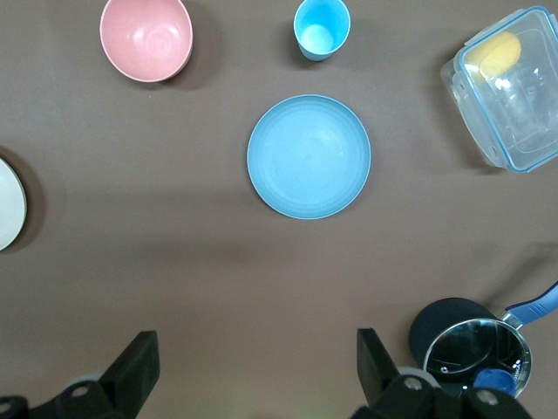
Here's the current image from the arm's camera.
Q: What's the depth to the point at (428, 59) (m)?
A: 0.533 metres
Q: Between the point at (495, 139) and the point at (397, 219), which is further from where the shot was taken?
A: the point at (397, 219)
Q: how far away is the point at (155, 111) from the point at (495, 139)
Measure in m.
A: 0.524 metres
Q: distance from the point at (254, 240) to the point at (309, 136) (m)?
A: 0.201 metres
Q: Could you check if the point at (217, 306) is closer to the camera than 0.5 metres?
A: no
